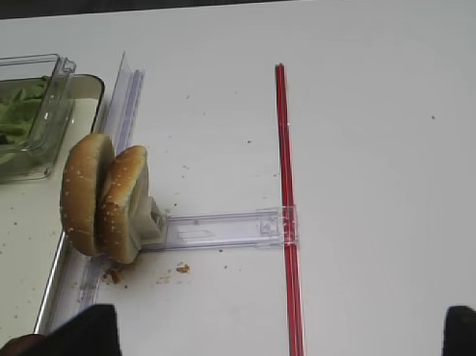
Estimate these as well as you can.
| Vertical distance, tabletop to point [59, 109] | 22 mm |
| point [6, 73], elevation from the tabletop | 31 mm |
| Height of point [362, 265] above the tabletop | 0 mm |
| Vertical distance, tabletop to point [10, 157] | 25 mm |
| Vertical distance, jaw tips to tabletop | 220 mm |
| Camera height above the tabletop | 335 mm |
